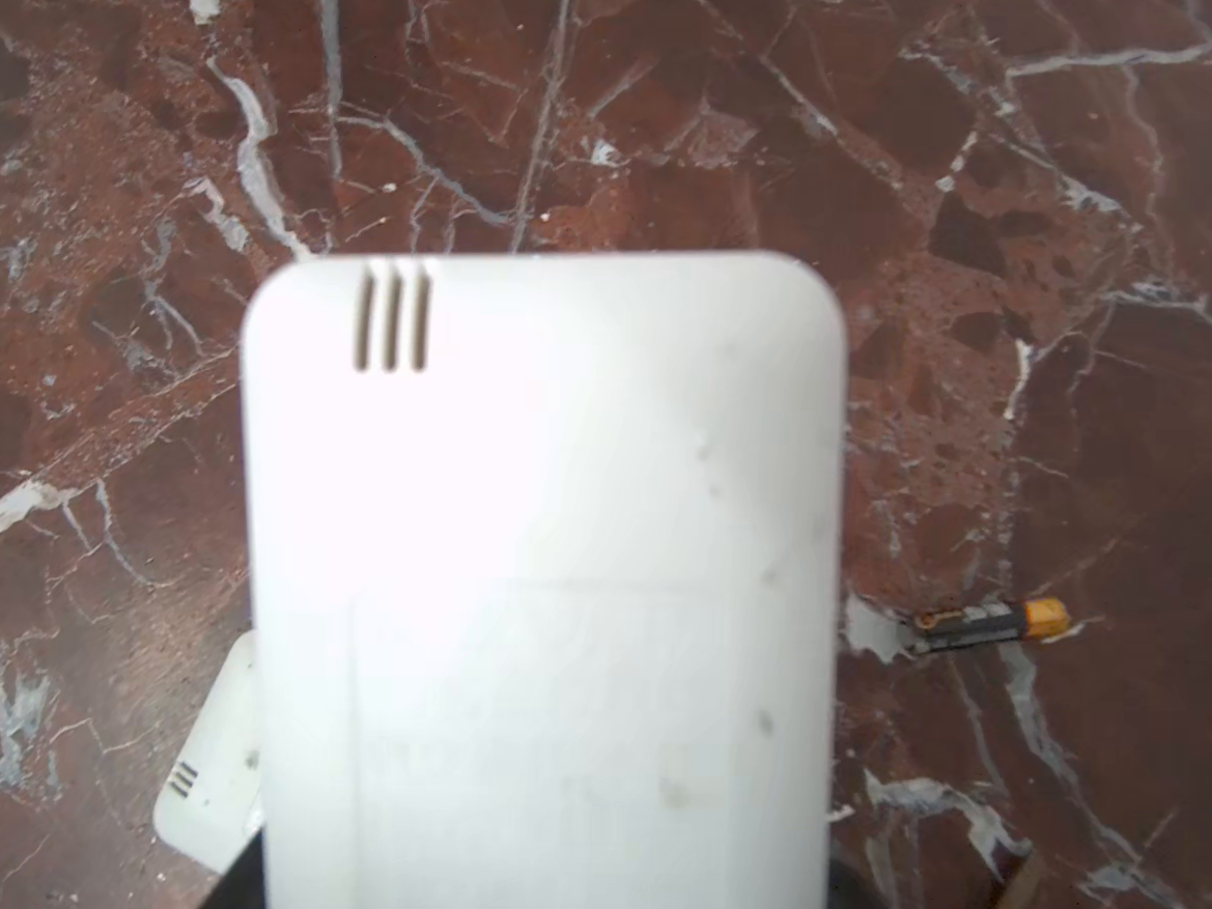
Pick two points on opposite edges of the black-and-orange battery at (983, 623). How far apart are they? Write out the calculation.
True span ≈ 4.2 cm
Edge pixels: (910, 633), (1068, 613)
Span in pixels = √((1068 − 910)² + (633 − 613)²) = 159 px
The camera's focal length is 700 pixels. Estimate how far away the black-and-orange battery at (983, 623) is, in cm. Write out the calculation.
Distance = focal length × true span / span in pixels = 700 × 4.2 / 159 = 18.5 cm
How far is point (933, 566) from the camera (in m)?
0.207
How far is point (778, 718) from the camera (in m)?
0.064
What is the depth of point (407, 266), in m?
0.067
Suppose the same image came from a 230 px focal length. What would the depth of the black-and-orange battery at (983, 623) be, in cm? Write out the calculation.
Distance = focal length × true span / span in pixels = 230 × 4.2 / 159 = 6.1 cm
